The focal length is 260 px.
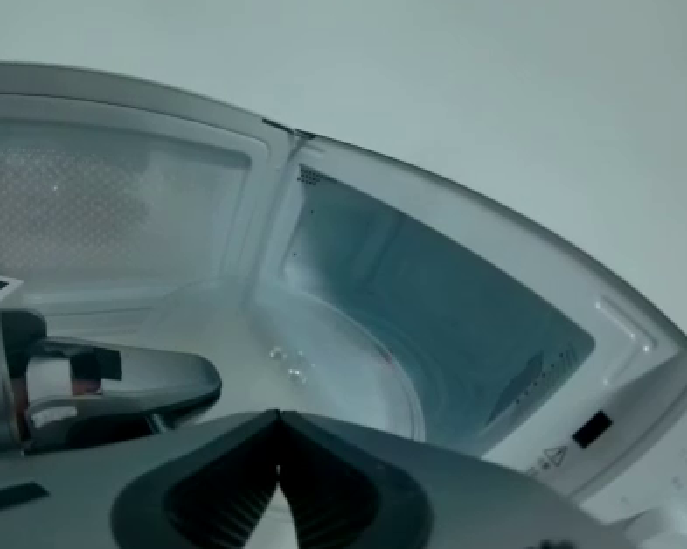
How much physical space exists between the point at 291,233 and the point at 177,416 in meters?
0.234

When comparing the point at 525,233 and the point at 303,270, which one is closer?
the point at 525,233

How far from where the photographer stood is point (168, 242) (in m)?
0.223

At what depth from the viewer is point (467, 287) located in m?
0.410

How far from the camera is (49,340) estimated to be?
0.240 feet

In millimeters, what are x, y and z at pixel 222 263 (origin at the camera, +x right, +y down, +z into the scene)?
(-136, -14, 279)

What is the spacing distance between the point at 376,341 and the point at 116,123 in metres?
0.382

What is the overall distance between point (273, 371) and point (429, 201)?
9.62 inches

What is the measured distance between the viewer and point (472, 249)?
160mm

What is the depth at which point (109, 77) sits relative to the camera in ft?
0.365

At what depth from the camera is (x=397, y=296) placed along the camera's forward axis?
1.595 feet

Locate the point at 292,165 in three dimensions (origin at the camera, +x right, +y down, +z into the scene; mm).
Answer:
(-50, -115, 262)

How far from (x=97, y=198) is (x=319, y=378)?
27.0 cm

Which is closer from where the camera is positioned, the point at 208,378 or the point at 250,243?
the point at 208,378

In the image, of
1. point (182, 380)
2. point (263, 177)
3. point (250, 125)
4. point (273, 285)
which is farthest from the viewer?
point (273, 285)

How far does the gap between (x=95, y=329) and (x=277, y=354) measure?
20.8 centimetres

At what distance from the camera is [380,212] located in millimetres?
432

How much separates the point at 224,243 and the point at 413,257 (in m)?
0.320

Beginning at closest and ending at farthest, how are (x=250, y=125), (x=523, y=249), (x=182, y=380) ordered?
(x=182, y=380)
(x=523, y=249)
(x=250, y=125)

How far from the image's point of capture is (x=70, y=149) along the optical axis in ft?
0.390

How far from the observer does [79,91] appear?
0.101 metres

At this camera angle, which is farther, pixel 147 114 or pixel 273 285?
pixel 273 285

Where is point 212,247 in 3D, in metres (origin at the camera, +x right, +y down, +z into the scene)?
(-0.141, -0.030, 0.261)
